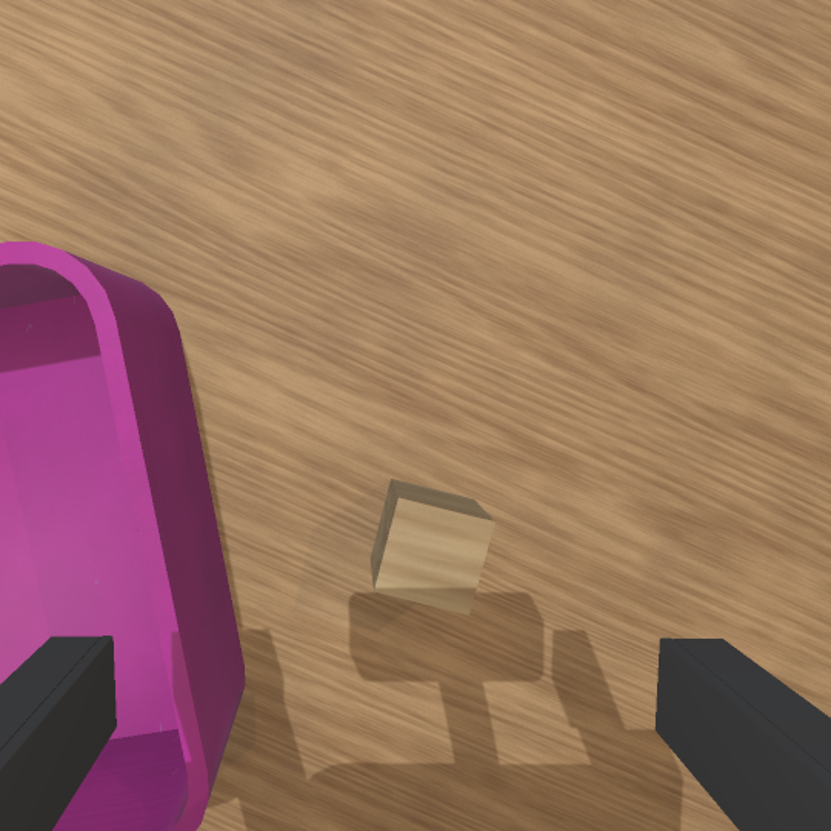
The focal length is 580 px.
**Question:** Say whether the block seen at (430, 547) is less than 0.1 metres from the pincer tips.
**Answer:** yes

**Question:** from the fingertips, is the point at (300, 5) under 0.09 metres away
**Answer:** no

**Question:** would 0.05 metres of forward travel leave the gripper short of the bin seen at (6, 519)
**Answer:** yes

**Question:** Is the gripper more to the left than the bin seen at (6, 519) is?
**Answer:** no

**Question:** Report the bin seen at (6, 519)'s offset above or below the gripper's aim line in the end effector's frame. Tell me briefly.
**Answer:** 0.001 metres up relative to the gripper axis.

